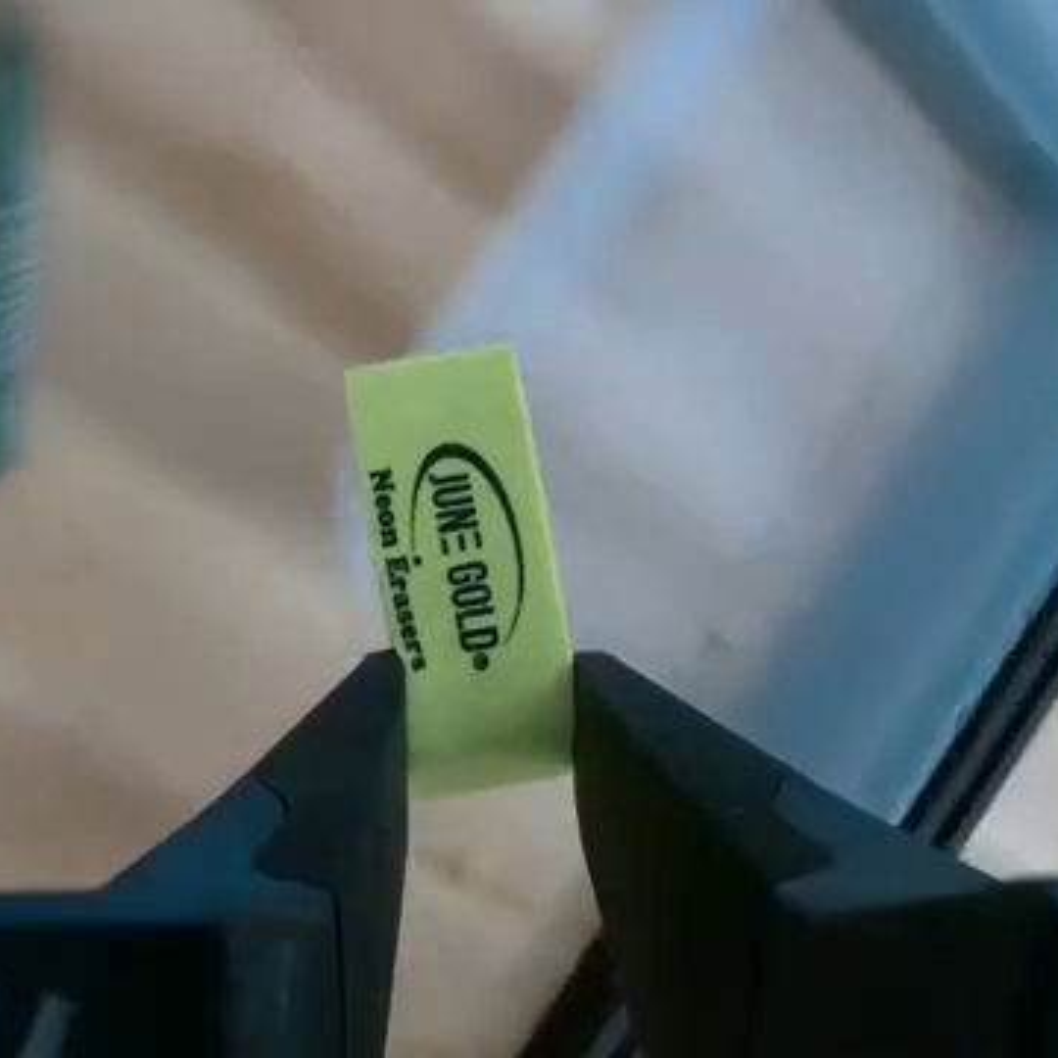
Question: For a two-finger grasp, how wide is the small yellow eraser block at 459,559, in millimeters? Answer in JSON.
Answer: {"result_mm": 19}

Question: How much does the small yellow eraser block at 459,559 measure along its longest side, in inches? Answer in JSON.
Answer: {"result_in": 1.9}

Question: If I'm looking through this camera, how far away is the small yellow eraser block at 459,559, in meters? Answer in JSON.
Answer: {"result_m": 0.103}

